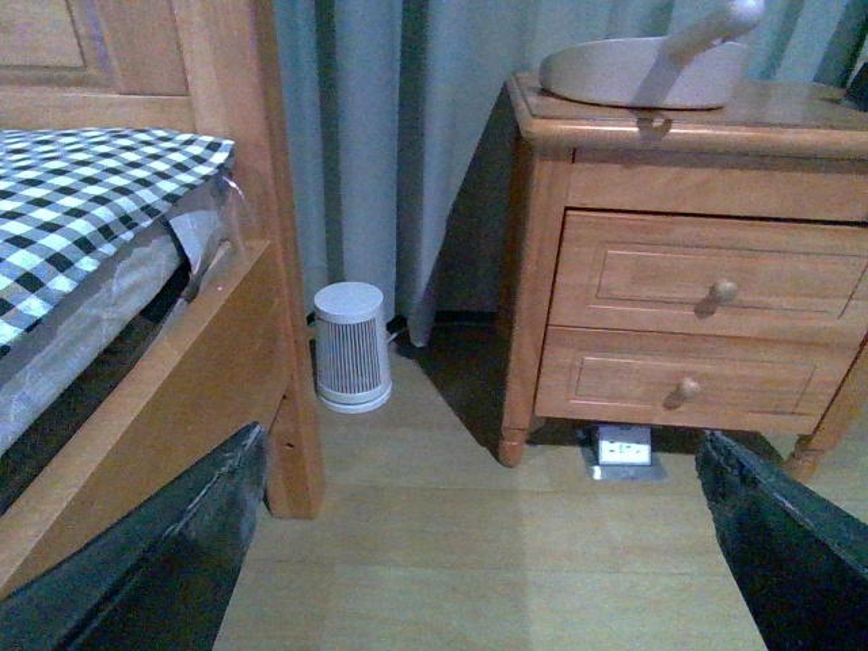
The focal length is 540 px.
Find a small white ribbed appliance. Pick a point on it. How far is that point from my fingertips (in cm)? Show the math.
Where the fingertips would meet: at (480, 446), depth: about 10.2 cm
Small white ribbed appliance: at (354, 376), depth: about 87.7 cm
Forward = object depth - fingertip depth = 87.7 - 10.2 = 77.5 cm
Right of the fingertips: about -13.6 cm
Down from the fingertips: about 4.9 cm
Straight-line distance = sqrt(forward^2 + right^2 + down^2) = sqrt(77.5^2 + (-13.6)^2 + 4.9^2) = 78.8 cm
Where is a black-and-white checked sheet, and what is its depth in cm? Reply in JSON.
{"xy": [83, 189], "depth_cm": 31.2}
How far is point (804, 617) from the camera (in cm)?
7.5
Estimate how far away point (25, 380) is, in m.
0.26
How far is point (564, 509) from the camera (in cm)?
75.2
